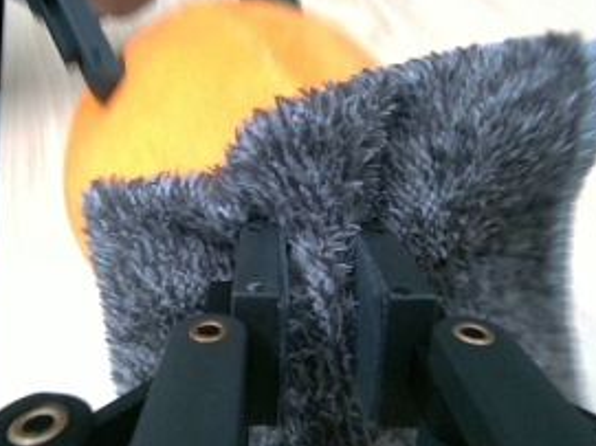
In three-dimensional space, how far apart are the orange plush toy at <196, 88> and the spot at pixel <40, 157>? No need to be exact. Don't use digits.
eighteen centimetres
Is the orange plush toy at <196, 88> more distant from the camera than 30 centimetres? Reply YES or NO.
NO
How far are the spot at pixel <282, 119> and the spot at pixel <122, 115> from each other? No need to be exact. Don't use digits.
eight centimetres
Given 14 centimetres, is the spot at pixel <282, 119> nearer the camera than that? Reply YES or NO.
YES
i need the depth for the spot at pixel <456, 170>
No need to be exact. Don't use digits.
nine centimetres
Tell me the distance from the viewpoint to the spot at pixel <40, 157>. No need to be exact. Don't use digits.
twenty-seven centimetres
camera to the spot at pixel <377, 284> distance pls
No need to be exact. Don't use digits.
eight centimetres
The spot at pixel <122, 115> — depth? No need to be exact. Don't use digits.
fourteen centimetres
